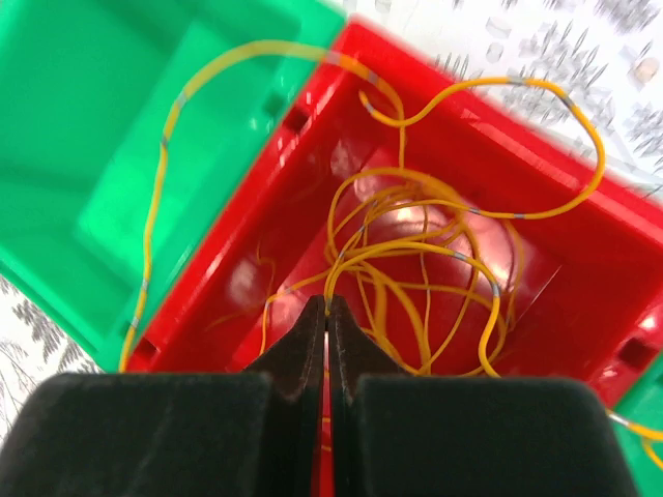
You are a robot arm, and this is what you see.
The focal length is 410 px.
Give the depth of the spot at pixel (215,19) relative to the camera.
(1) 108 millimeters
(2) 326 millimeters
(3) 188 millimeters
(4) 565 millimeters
3
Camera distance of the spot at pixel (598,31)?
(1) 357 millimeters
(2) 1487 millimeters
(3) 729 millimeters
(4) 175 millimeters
4
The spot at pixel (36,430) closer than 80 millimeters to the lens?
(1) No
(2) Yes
2
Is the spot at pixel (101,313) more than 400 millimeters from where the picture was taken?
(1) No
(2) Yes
1
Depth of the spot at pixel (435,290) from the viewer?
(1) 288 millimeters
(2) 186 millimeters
2
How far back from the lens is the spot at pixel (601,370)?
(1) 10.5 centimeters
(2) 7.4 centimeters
1
